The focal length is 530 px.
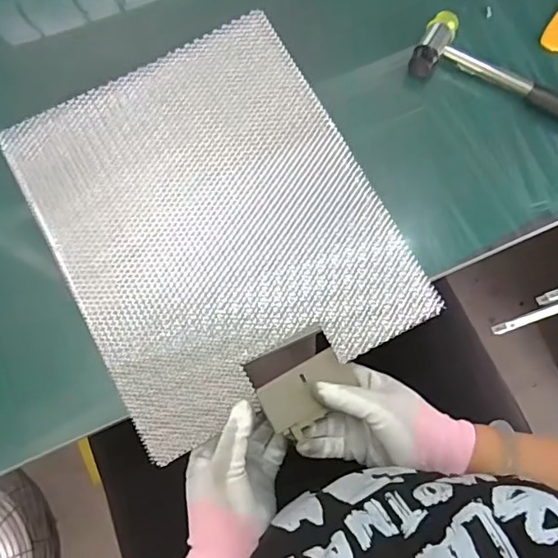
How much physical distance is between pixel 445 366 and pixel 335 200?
0.26m

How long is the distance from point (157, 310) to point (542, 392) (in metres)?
1.00

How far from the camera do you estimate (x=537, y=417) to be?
115.4cm

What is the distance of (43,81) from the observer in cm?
114.6

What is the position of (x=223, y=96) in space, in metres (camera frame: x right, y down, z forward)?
(-0.052, -0.171, 0.499)

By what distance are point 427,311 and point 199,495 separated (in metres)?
0.24

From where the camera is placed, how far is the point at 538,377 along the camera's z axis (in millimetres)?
1156

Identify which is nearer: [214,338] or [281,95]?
[214,338]

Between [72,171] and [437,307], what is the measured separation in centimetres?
34.5

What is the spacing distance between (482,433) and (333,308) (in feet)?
0.52

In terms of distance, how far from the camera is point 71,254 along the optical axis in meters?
0.45

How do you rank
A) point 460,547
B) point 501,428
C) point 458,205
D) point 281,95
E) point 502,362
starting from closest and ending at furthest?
point 460,547 < point 501,428 < point 281,95 < point 458,205 < point 502,362

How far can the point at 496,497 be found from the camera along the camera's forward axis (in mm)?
281

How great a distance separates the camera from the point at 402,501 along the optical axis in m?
0.31

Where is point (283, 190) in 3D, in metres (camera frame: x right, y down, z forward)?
(0.004, -0.080, 0.478)

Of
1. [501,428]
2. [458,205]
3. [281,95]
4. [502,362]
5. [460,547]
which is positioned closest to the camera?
[460,547]

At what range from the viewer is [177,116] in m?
0.50

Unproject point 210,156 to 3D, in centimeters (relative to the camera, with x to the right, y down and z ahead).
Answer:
(-6.4, -11.3, 49.1)

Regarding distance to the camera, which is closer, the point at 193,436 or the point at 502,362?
the point at 193,436

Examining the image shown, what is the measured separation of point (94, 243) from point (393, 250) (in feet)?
0.86

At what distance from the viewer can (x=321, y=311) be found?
45.2 centimetres

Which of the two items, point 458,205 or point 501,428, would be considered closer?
point 501,428

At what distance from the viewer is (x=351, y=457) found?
0.47 metres
